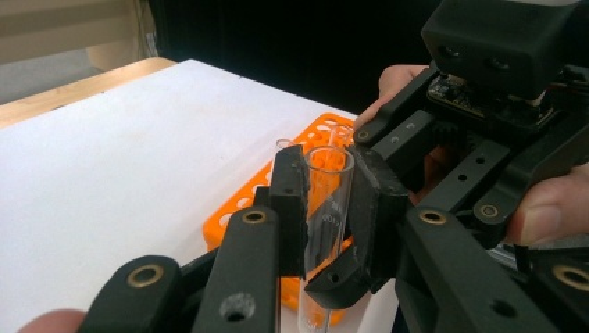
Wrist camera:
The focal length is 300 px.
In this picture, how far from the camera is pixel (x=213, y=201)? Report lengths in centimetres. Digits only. 32.0
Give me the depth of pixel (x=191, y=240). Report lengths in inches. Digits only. 11.0
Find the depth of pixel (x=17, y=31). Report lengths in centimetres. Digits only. 124.5
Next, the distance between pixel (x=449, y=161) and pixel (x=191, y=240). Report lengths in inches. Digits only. 8.9
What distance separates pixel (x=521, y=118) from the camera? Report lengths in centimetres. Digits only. 11.9
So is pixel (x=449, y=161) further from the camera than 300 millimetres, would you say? no
